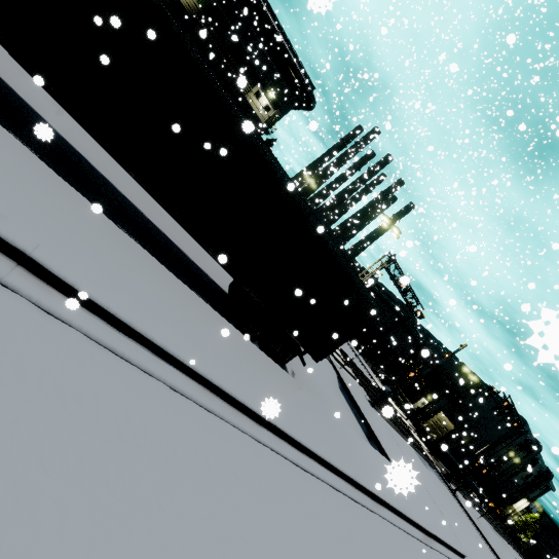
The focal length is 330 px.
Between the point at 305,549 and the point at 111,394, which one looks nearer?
the point at 111,394

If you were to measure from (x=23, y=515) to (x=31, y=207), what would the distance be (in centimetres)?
402

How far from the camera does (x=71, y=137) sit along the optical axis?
995 centimetres

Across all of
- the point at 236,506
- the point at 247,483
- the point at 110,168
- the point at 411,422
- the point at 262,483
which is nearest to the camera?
the point at 236,506

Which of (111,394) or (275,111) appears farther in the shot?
(275,111)

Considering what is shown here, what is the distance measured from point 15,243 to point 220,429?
151 inches

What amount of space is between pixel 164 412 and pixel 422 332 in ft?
182

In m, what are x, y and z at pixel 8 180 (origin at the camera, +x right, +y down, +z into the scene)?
(-3.80, -1.37, 4.88)

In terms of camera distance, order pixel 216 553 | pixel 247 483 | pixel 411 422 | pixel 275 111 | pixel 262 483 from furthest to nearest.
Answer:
pixel 411 422
pixel 275 111
pixel 262 483
pixel 247 483
pixel 216 553

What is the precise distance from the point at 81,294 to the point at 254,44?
125 feet

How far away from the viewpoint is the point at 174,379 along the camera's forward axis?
5.07 meters

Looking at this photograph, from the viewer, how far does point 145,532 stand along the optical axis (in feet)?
10.1

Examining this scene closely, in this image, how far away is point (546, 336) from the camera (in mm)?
814

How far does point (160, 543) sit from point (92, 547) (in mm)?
715

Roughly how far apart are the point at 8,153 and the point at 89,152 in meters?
5.52

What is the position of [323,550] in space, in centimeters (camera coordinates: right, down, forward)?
(75, 463, 531)

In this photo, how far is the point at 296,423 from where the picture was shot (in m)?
7.56

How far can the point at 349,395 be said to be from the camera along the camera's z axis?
17.7m

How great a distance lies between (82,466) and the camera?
3.05 m

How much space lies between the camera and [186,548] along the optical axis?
330cm

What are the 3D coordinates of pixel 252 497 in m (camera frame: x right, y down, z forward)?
(-0.40, 3.27, 4.74)

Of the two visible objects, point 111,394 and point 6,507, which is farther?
point 111,394

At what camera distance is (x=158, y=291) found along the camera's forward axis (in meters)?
6.38
